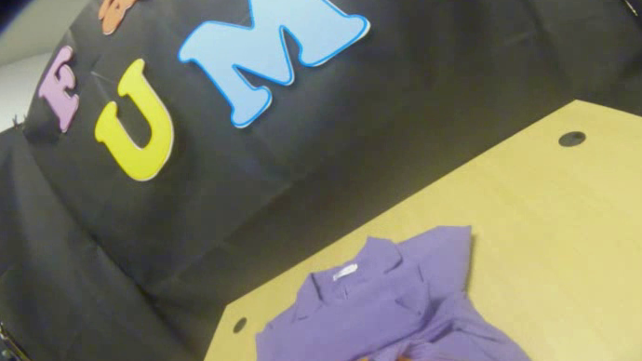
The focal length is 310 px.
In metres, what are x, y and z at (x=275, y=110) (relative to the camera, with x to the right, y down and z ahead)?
(-0.095, -0.162, 0.589)

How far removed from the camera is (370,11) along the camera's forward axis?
0.471 meters

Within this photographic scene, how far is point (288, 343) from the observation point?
0.406 metres

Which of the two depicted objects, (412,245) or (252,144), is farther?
(252,144)

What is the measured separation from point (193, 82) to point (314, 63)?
28.5 centimetres

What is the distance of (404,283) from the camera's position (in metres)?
0.366

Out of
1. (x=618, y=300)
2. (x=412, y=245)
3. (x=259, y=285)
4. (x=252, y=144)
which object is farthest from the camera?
(x=259, y=285)

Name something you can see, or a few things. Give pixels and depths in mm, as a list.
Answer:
- table (621, 274): 157 mm
- garment (380, 320): 328 mm

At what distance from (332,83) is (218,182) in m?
0.366

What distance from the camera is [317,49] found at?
0.514m

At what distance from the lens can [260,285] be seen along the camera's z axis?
2.611 ft

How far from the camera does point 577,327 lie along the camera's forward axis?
15.6 cm

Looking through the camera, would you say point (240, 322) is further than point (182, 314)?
No

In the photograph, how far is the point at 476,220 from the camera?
389 mm

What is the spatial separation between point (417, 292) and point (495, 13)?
594 millimetres

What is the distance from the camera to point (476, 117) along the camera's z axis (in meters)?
0.522

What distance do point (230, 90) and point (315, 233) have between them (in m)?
0.414

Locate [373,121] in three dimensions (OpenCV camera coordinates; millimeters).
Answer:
(97, -131, 561)
